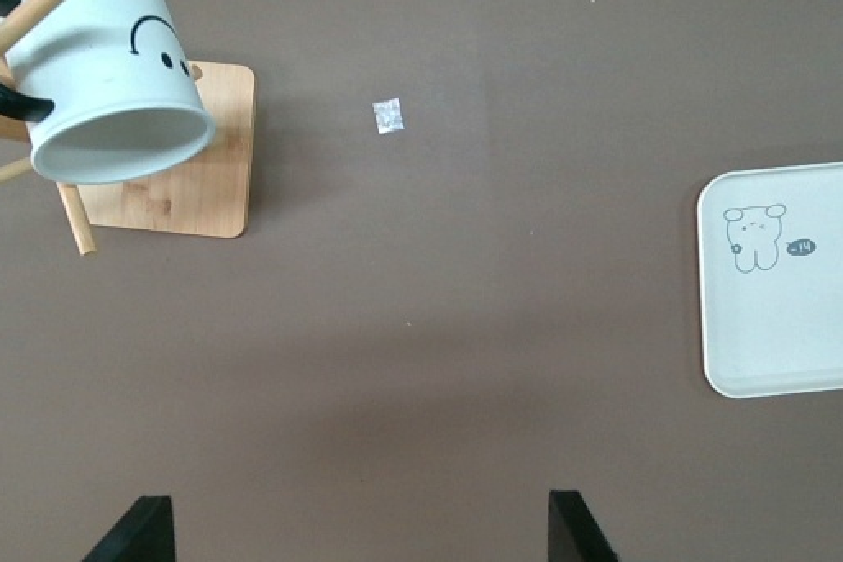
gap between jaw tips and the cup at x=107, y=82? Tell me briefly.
0.245 m.
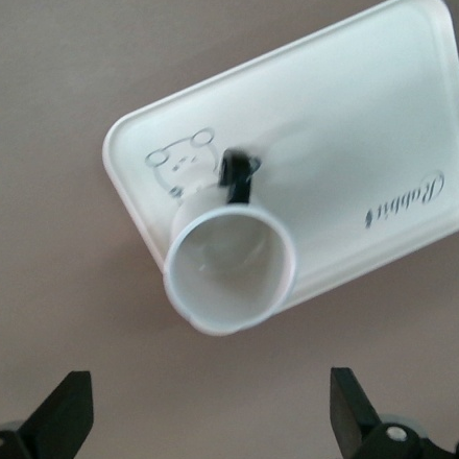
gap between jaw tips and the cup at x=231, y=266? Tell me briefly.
0.213 m.
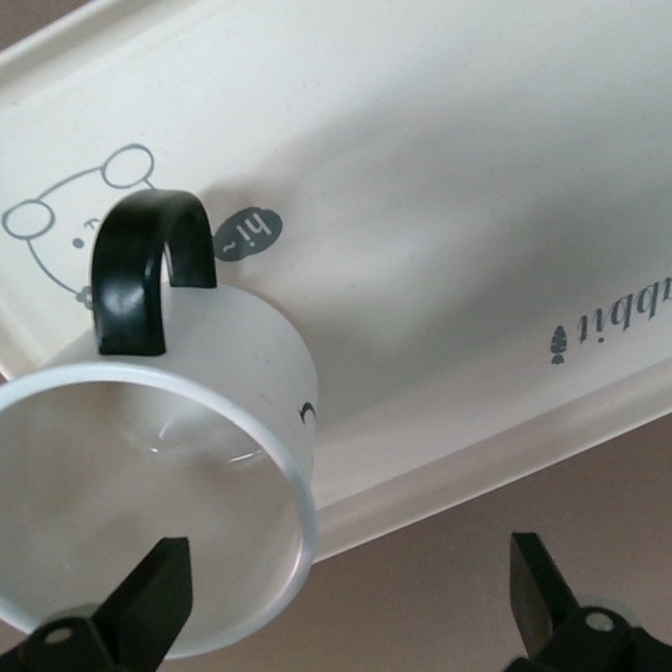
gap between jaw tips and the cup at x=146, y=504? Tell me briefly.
0.085 m.
